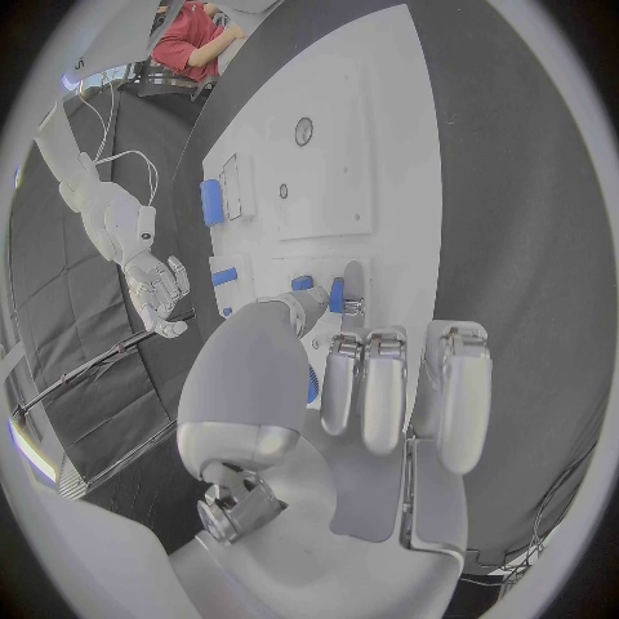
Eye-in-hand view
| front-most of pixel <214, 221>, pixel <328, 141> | pixel <328, 141> |
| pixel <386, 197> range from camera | 11.2 cm |
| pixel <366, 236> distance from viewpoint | 13.0 cm |
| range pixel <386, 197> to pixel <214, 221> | 26.5 cm |
